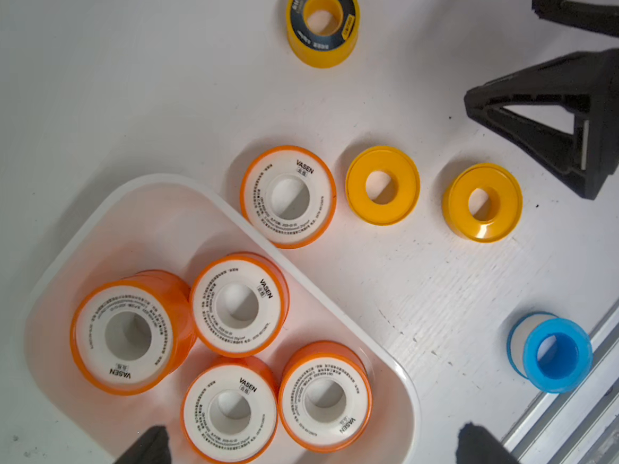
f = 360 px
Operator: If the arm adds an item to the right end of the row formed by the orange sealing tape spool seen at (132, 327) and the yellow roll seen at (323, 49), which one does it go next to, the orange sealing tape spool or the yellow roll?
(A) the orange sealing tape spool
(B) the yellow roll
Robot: (B) the yellow roll
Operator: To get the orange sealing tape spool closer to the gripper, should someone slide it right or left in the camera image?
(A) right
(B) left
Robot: (A) right
